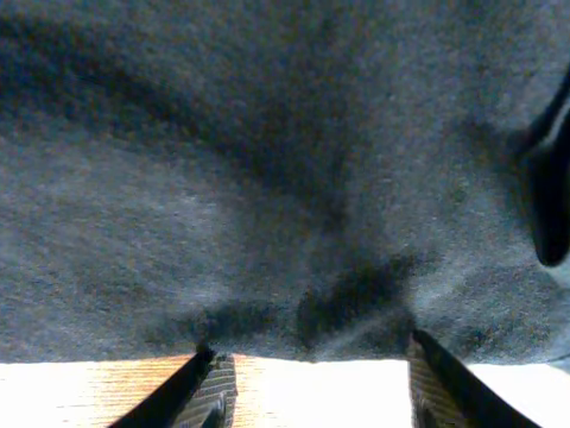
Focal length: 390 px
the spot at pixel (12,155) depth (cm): 6.6
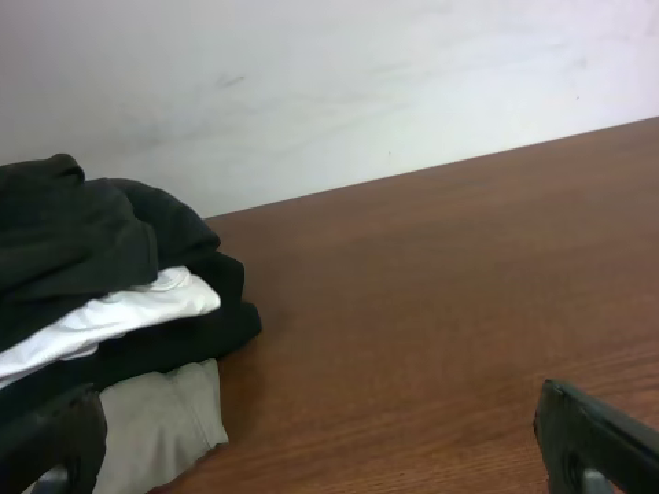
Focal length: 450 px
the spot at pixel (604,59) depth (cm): 59.2
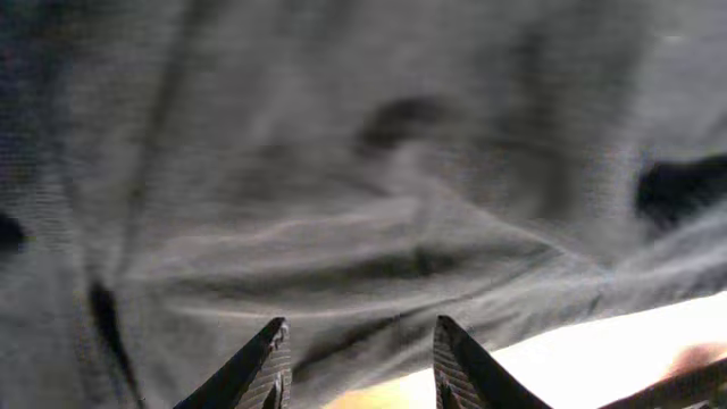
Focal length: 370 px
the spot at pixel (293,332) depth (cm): 16.2
